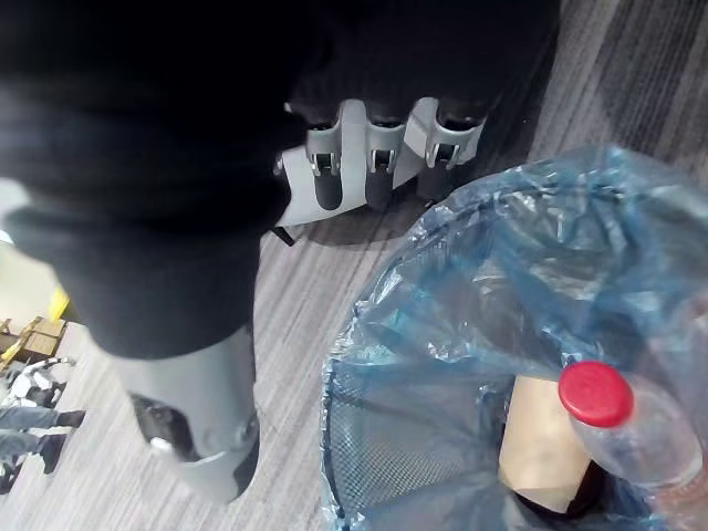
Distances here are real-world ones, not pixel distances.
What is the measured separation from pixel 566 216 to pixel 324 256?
70.8cm

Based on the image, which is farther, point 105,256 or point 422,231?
point 422,231

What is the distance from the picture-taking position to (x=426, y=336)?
0.253 meters

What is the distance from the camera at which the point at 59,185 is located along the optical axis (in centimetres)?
4.1

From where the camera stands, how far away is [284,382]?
732 mm

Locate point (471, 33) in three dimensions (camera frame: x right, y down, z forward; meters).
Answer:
(0.019, -0.035, 0.048)

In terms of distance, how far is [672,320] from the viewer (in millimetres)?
139

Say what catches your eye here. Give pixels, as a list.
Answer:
- bottle (621, 416)
- blue bag (521, 277)
- tube (539, 444)

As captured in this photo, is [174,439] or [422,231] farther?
[422,231]

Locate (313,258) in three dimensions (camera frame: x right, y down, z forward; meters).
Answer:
(-0.078, -0.054, 0.902)

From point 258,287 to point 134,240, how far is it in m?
1.095

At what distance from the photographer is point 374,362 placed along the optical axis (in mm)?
250

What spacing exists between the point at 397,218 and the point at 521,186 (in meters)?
0.528

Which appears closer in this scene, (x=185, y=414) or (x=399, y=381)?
(x=185, y=414)

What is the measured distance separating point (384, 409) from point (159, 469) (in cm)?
105.2

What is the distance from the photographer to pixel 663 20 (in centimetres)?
44.8

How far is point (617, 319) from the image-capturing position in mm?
158

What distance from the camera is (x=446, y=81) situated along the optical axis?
0.199ft
